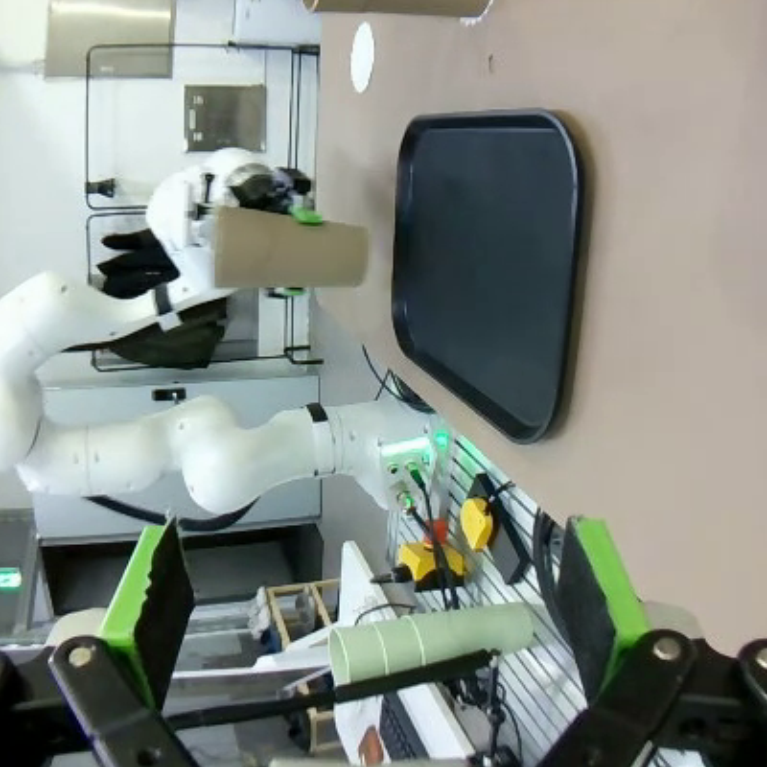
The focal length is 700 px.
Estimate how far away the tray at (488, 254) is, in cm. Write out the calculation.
True size ≈ 26.4 cm
Edge pixels: (479, 411), (494, 112)
Apparent size = sqrt((494 - 479)^2 + (411 - 112)^2) = 299 px
Distance from the camera = focal length * true size / apparent size = 700 * 26.4 / 299 = 61.8 cm
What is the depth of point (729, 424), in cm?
34.8
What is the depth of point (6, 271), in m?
3.995
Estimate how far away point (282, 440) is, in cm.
101.2
